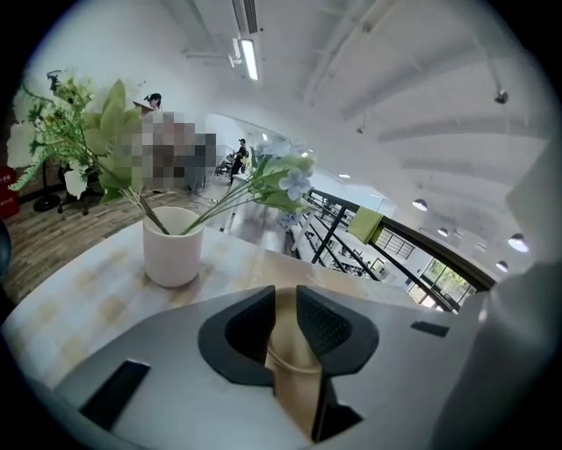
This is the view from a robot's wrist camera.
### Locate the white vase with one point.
(x=174, y=255)

